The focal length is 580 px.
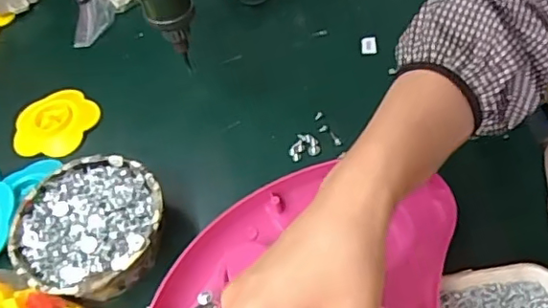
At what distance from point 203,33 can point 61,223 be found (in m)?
0.250

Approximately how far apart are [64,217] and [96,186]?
0.034 m

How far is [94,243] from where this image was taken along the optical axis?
445 mm

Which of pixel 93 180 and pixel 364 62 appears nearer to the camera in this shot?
pixel 93 180

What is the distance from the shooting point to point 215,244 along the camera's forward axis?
0.412m

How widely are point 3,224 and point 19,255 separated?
79 mm

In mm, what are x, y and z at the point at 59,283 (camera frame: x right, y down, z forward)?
(-155, 94, 428)

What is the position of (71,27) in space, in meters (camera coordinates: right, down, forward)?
(-0.223, -0.140, 0.645)

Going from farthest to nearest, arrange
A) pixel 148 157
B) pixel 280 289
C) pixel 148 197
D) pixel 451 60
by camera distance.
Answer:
pixel 148 157, pixel 148 197, pixel 451 60, pixel 280 289

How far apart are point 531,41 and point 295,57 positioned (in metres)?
0.253

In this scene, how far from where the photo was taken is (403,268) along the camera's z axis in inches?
15.49

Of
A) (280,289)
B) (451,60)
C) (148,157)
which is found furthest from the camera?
(148,157)

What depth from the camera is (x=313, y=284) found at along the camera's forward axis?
0.285 m

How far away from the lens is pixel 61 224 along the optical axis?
0.457 meters

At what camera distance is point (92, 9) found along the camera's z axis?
0.650 metres

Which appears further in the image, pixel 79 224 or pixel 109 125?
pixel 109 125

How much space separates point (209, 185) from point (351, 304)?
0.794 feet

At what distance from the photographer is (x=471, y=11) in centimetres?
35.0

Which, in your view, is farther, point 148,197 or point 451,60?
point 148,197

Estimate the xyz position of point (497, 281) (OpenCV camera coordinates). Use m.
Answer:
(0.151, 0.086, 0.388)

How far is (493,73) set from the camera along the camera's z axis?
34.5 centimetres

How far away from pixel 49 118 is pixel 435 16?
0.373 meters

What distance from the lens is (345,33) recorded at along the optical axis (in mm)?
579
